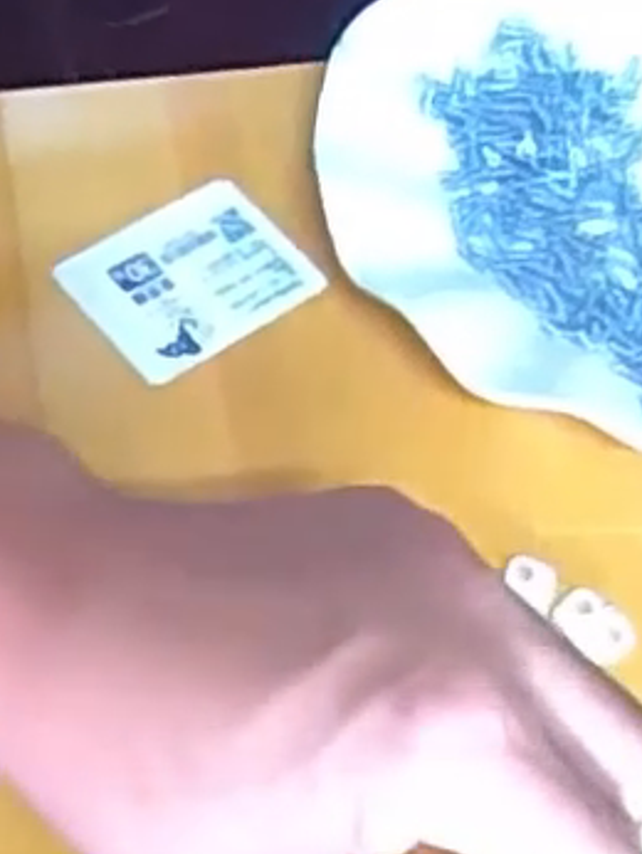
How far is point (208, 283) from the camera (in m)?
0.420
